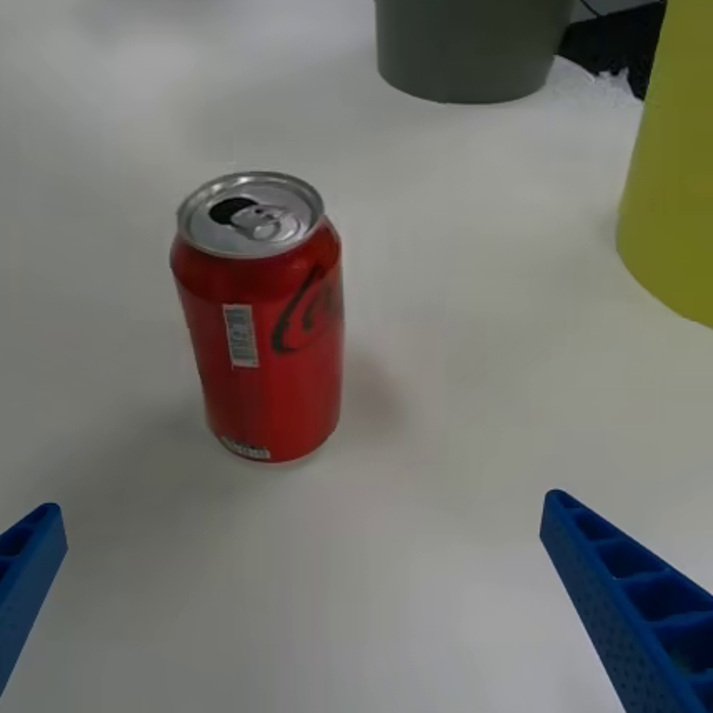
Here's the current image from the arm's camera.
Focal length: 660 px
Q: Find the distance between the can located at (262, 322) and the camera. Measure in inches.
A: 9.4
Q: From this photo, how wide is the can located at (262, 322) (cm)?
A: 6.2
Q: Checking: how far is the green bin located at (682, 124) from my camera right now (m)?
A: 0.335
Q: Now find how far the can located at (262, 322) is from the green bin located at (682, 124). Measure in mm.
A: 253
